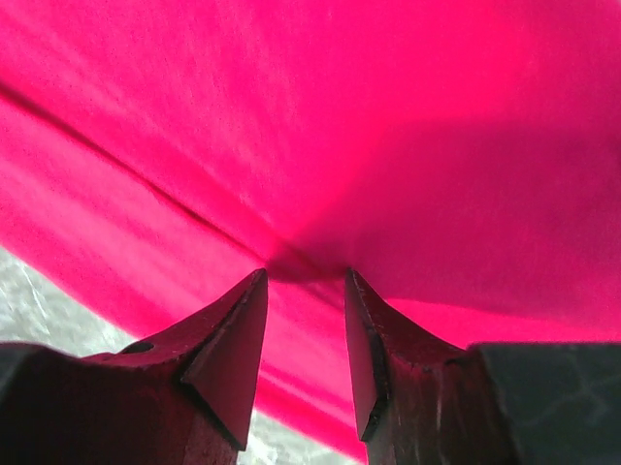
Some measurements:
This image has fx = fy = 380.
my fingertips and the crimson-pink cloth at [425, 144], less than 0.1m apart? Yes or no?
yes

